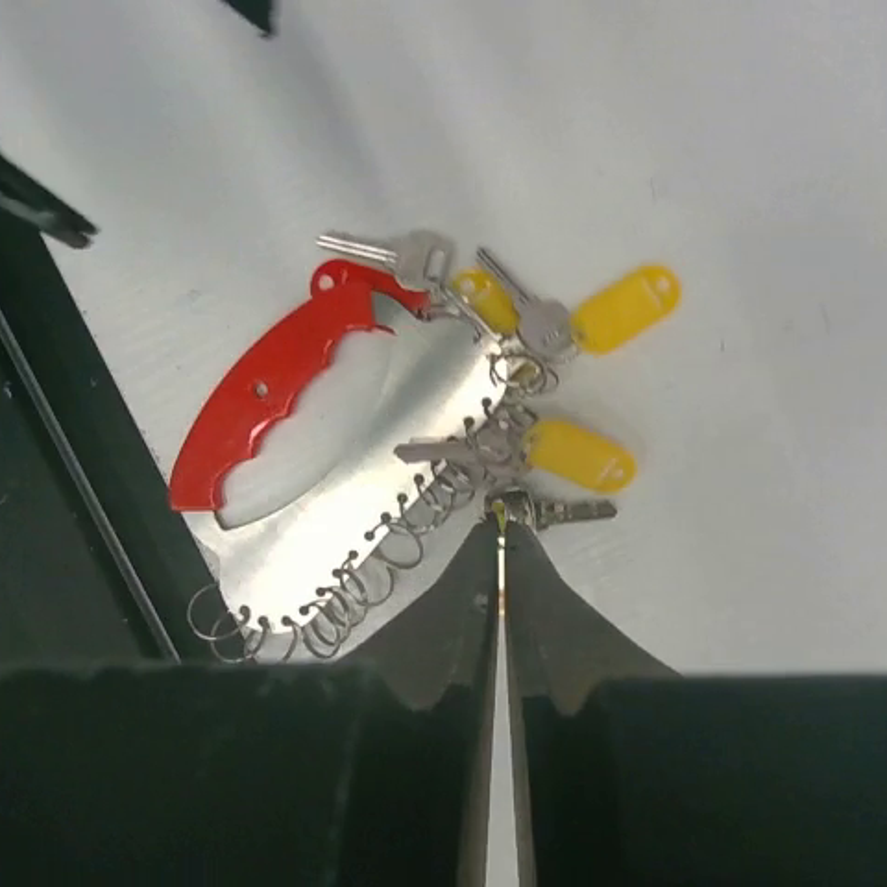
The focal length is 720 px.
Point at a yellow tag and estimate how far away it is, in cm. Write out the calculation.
Pixel: (642, 296)
Edges: (576, 341), (675, 275)
Span in the image = sqrt((675 - 576)**2 + (341 - 275)**2) = 119 px
Real span ~ 4.7 cm
Depth = focal length * real span / span in the image = 720 * 4.7 / 119 = 28.4 cm
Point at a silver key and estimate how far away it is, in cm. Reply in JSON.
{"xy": [416, 257], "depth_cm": 28.2}
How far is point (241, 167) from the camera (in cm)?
27.9
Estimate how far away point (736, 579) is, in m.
0.294
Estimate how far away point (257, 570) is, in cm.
28.8
